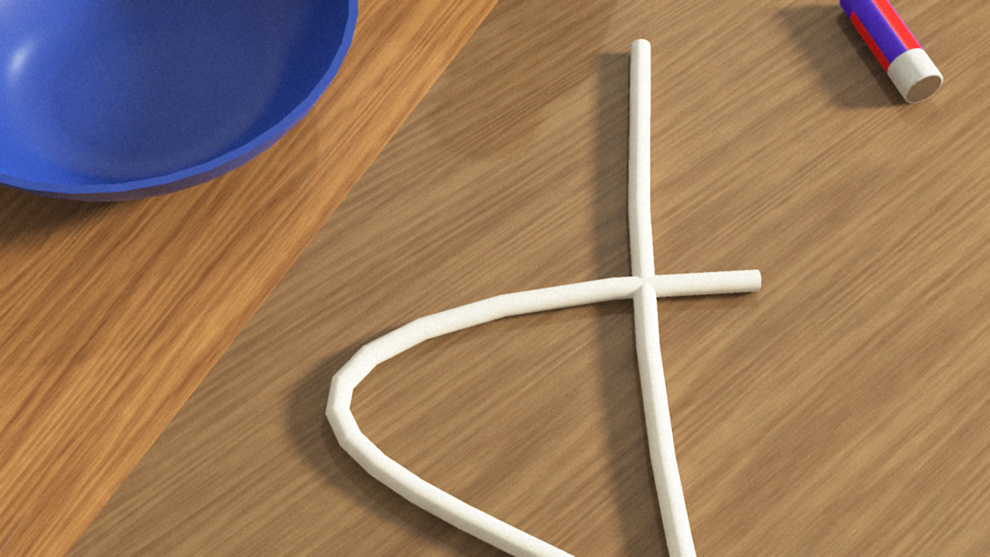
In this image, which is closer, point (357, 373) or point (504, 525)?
point (504, 525)

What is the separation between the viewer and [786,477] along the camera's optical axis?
0.346m

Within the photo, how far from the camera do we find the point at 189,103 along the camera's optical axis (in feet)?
1.362

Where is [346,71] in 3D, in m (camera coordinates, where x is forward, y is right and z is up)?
(0.430, -0.053, 0.074)

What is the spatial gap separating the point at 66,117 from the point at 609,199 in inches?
7.30

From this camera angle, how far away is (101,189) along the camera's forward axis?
0.349 metres

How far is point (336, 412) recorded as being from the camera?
0.347 m

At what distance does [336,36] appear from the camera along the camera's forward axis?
15.67 inches

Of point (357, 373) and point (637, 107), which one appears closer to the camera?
point (357, 373)

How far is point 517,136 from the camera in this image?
415mm

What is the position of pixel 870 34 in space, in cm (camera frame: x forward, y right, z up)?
(43.4, 13.4, 8.7)

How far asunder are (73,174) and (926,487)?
0.280 meters

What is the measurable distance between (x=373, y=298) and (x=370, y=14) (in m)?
0.125

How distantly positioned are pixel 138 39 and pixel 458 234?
141mm

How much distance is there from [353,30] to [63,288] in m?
0.122

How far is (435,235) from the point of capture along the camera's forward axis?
391 mm

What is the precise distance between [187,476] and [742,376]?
16.5cm

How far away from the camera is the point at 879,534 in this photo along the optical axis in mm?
337

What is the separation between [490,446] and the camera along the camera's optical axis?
1.145ft

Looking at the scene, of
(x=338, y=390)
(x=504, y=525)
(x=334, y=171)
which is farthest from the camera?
(x=334, y=171)

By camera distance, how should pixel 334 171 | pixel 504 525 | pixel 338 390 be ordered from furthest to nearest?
pixel 334 171 > pixel 338 390 > pixel 504 525

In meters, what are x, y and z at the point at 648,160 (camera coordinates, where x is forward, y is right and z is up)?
(0.403, 0.051, 0.039)
